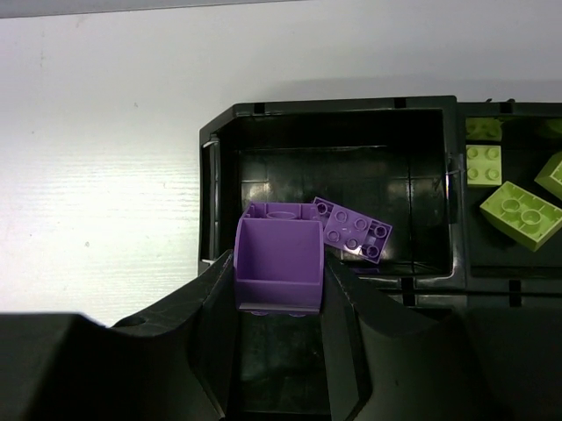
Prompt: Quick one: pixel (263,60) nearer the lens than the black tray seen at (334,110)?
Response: Nope

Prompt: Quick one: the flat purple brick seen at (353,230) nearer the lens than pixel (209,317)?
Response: Nope

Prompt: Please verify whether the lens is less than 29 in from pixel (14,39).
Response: Yep

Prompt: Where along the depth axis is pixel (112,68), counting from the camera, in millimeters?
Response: 314 mm

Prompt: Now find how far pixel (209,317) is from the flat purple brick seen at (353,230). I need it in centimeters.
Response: 19.3 cm

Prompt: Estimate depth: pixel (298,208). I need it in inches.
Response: 6.5 in

